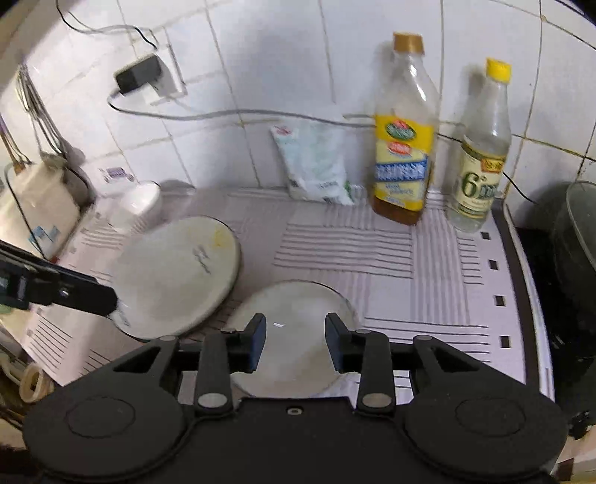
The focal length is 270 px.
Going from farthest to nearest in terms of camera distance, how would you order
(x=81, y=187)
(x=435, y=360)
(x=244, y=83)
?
(x=81, y=187) → (x=244, y=83) → (x=435, y=360)

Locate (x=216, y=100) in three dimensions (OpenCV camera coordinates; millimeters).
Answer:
(-125, -249, 378)

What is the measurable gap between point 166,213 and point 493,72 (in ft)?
1.879

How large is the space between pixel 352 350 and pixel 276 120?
389 mm

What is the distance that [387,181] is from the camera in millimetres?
352

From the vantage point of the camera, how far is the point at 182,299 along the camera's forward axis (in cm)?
35.1

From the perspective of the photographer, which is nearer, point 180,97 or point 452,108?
point 452,108

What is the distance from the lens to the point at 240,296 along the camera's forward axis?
1.148 ft

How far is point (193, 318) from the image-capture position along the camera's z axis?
0.968ft

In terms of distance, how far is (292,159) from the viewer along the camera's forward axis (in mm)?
384

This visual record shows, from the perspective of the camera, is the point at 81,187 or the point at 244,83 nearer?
the point at 244,83

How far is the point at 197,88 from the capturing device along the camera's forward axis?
0.362 metres

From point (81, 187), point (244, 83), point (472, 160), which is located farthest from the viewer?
point (81, 187)

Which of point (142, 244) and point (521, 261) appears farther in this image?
point (142, 244)

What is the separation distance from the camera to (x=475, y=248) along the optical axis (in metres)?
0.339

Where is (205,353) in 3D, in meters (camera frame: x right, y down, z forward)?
(-0.027, 0.030, 0.078)

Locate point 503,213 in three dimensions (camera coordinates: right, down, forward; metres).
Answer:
(0.352, -0.073, 0.369)

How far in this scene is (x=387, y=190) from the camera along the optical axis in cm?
36.2

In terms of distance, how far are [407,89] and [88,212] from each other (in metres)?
0.758

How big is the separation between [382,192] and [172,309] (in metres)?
0.330

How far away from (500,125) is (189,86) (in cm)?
44.7

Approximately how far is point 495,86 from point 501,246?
23.2cm

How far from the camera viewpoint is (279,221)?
17.01 inches
